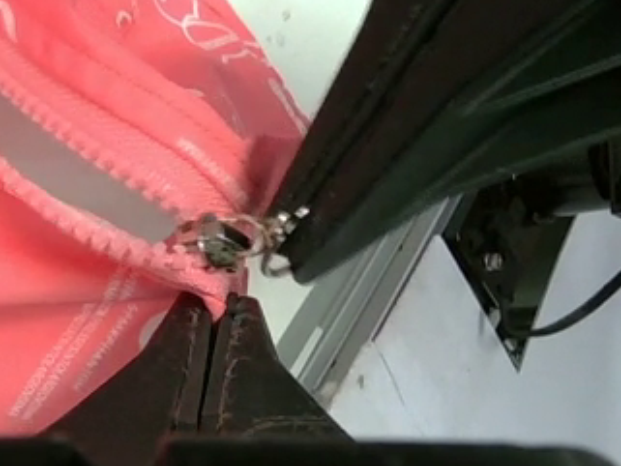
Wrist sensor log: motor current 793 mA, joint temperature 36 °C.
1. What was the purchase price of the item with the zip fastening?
The photo cannot show its price.
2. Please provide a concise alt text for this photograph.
A robotic gripper works at the zipper of a brightly coloured item with printed lettering.
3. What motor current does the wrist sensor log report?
The reported motor current is 793 mA.
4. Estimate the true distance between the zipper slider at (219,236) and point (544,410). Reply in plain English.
About 45.4 cm, straight-line.
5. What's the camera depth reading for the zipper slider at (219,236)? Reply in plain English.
Around 13.3 cm.
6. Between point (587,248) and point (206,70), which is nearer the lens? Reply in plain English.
Point (206,70) is closer.
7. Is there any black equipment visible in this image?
Yes, there is.
